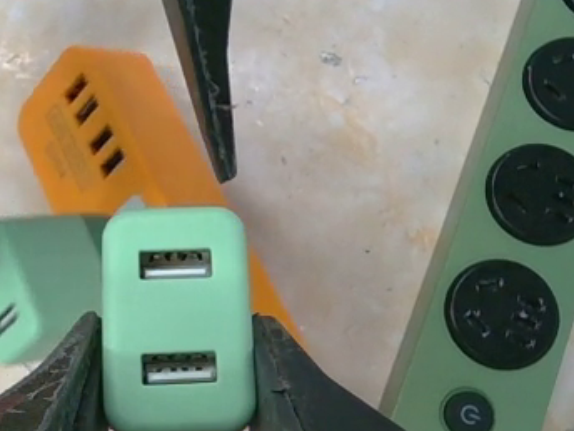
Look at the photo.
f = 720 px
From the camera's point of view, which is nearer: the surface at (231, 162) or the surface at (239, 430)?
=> The surface at (239, 430) is closer to the camera.
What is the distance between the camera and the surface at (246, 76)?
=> I'd estimate 29.9cm.
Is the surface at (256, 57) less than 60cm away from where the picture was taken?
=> yes
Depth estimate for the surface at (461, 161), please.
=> About 29.2cm from the camera.
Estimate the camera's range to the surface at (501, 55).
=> 30.4cm or so.
